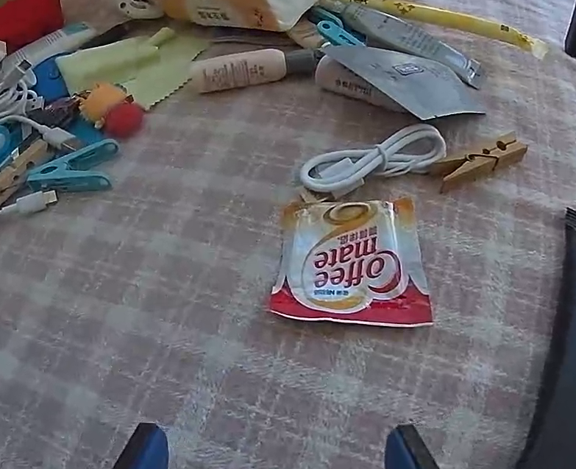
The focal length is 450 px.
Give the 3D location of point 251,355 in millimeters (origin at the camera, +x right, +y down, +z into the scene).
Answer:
(-14, 46, 169)

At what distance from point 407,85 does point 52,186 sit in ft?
0.629

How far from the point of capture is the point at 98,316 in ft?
0.602

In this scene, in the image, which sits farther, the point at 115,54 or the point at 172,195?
the point at 115,54

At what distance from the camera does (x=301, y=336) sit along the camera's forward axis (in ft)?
0.563

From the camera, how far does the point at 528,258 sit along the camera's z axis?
0.183m

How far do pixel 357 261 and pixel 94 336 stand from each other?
0.379ft

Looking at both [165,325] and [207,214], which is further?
[207,214]

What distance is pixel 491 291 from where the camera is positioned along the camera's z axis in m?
0.176

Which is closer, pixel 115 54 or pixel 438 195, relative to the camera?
pixel 438 195

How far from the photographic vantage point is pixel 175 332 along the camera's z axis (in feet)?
0.579

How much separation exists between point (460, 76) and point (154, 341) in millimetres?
229

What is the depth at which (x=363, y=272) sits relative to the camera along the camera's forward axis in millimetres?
181

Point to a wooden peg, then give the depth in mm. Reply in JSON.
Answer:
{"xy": [484, 162], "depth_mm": 203}

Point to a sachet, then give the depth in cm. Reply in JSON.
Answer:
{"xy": [352, 272], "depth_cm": 18.2}

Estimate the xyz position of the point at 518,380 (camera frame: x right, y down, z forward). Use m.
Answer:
(0.091, 0.053, 0.154)

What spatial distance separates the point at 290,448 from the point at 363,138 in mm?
155

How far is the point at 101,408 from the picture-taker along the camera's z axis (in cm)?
16.0

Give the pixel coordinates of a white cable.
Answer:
(374,158)

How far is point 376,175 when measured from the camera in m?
0.208
